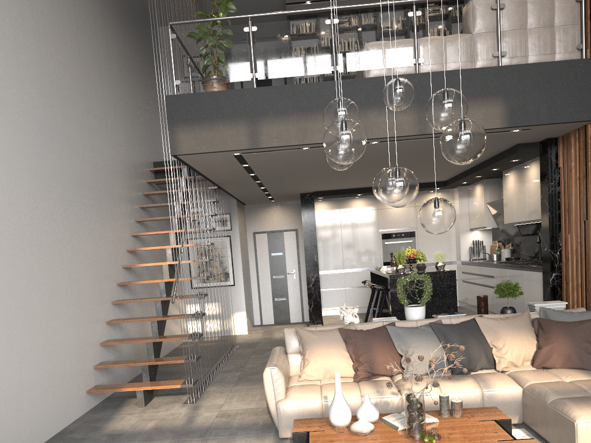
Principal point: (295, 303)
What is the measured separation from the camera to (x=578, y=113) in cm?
506

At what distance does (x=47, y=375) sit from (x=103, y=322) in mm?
1394

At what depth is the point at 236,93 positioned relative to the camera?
514 cm

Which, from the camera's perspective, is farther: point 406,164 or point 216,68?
point 406,164

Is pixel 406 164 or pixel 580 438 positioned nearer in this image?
pixel 580 438

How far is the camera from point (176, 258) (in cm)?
722

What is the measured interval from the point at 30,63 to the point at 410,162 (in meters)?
4.61

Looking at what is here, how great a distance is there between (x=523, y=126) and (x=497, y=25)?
1.04 meters

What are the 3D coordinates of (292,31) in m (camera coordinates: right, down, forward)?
(-0.03, -2.77, 5.14)

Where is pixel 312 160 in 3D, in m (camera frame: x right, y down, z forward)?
(0.21, -1.74, 6.12)

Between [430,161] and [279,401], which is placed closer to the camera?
[279,401]

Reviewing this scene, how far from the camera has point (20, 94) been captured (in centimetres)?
464

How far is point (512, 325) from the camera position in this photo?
4601mm

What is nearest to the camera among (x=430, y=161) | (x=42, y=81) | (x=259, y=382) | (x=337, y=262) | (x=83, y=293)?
(x=42, y=81)

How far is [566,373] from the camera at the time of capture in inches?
165

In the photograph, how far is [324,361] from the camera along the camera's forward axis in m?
4.58

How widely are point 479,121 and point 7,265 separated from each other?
4.62 metres

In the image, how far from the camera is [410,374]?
4.46 metres

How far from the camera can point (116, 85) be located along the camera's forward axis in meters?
7.08

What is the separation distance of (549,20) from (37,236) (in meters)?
5.44

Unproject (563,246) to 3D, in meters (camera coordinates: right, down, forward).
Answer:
(3.13, -0.67, 5.90)

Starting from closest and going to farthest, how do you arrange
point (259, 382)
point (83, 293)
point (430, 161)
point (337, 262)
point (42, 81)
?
point (42, 81), point (83, 293), point (259, 382), point (430, 161), point (337, 262)

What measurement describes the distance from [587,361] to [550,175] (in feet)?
8.67
